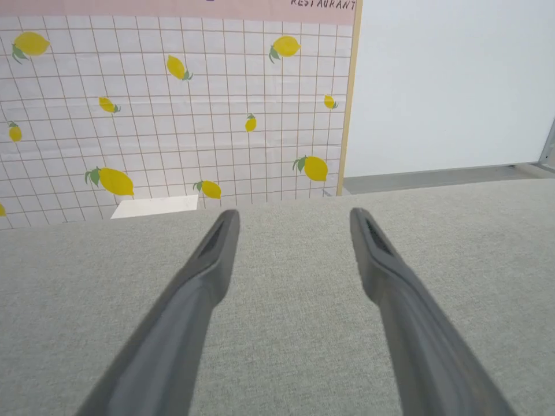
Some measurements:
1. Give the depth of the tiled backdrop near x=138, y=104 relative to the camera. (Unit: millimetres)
723 mm
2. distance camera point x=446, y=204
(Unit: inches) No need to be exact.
15 in
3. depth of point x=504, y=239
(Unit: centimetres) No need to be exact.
29 cm
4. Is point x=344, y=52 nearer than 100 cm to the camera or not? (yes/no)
yes
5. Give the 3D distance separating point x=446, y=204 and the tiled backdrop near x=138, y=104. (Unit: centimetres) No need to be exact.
73 cm
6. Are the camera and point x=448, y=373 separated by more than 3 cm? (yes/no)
yes
